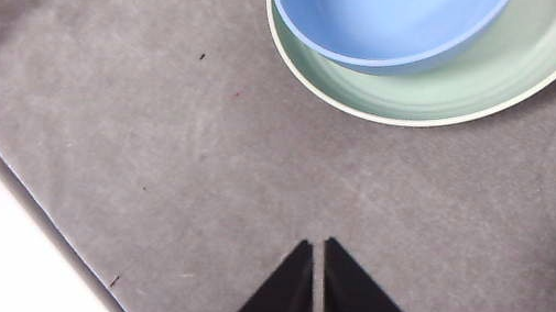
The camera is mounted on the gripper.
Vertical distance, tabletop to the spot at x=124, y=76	0.0 centimetres
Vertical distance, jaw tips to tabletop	15.4 centimetres
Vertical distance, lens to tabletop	27.6 centimetres
